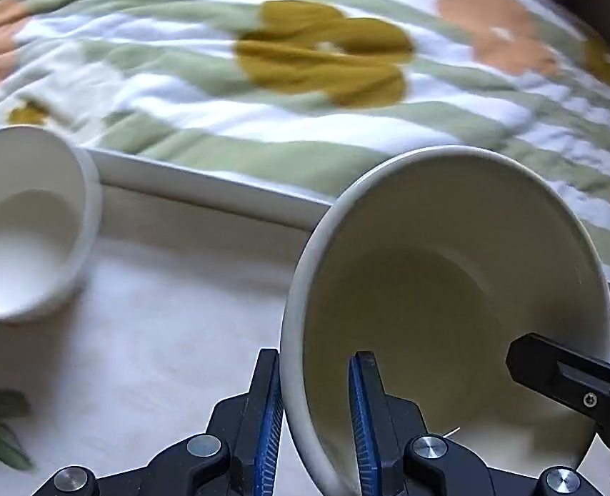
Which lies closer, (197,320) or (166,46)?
(197,320)

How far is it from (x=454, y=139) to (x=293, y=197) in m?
0.420

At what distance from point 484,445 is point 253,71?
549 millimetres

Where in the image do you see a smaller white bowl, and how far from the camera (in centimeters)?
(7, 230), 23.3 centimeters

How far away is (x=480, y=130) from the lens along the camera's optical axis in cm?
61.7

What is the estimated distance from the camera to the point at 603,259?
0.593m

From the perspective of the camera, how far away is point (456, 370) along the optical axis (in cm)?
15.0

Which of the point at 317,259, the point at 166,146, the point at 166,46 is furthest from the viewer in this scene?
the point at 166,46

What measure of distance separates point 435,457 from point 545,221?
0.281 ft

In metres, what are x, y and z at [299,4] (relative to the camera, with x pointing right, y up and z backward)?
(-0.011, 0.396, -0.642)

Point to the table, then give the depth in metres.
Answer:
(175, 359), 0.232 metres

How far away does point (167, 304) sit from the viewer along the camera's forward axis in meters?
0.244

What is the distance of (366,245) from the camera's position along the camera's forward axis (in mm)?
128

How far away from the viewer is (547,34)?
814mm

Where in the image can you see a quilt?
[246,44]

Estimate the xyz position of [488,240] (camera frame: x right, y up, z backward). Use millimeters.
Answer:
(58, 3, -132)

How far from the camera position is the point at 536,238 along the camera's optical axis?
12.5cm

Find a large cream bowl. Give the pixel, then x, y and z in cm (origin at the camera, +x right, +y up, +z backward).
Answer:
(450, 301), at (5.0, -1.9, -14.7)

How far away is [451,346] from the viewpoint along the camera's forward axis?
15.0 centimetres

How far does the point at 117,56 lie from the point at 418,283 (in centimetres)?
56.2

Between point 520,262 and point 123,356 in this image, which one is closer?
point 520,262
